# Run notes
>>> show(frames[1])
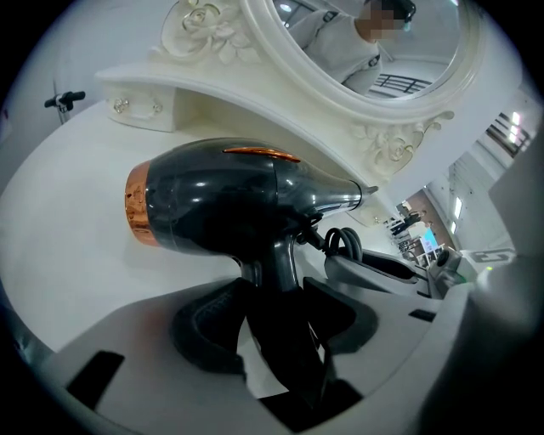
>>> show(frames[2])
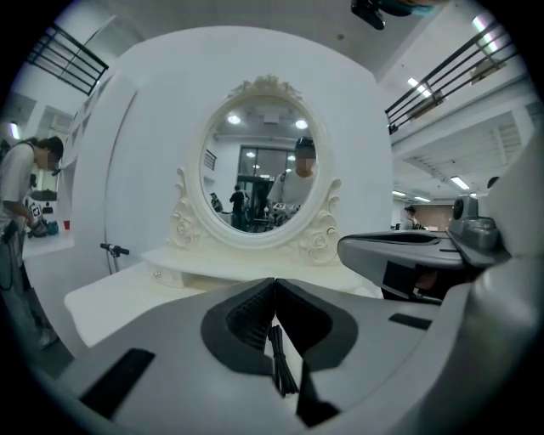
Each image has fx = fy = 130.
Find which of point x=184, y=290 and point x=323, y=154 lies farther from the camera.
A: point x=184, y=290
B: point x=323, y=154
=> B
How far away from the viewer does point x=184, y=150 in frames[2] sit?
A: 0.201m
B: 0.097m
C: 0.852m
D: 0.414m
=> D
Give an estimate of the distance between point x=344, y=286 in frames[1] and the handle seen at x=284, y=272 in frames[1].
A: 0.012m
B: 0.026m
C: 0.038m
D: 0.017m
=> C
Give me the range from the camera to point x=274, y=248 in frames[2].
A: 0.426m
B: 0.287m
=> A
